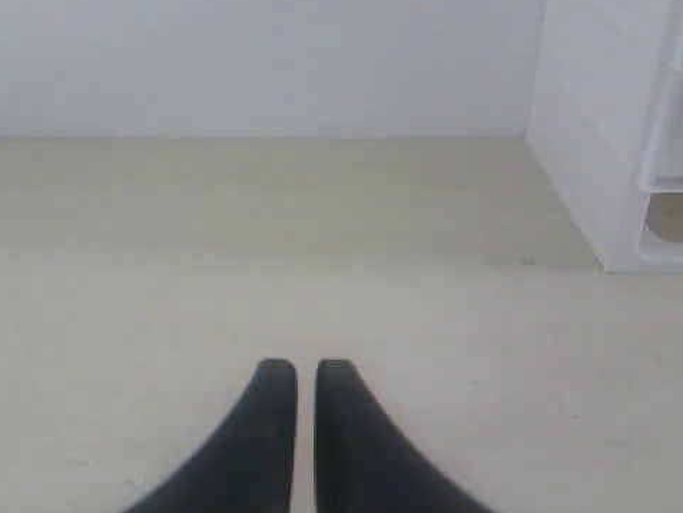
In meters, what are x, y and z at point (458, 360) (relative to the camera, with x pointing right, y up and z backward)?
(0.065, -0.057, -0.393)

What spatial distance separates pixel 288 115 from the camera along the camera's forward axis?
0.639m

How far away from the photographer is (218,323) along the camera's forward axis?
0.418 m

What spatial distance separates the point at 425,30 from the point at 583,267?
255 mm

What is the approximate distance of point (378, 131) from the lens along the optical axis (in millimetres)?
651

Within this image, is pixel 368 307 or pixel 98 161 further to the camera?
pixel 98 161

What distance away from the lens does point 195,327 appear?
1.362 feet

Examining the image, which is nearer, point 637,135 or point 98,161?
point 637,135

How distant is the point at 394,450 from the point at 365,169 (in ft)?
1.711

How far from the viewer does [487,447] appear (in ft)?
1.117

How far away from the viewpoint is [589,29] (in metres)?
0.509

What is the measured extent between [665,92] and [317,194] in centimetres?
25.6

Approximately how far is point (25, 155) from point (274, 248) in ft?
0.923

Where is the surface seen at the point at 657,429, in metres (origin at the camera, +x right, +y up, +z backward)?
(0.153, -0.083, -0.351)

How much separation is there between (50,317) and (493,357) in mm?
261

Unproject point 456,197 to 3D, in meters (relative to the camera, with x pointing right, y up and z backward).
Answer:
(0.089, 0.047, -0.554)

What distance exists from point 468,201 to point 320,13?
0.204 m

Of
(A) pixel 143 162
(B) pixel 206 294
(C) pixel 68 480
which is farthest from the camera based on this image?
(A) pixel 143 162

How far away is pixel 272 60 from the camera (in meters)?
0.612

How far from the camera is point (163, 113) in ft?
2.079

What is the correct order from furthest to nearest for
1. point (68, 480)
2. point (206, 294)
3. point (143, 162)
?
point (143, 162) → point (206, 294) → point (68, 480)

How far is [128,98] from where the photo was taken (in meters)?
0.625
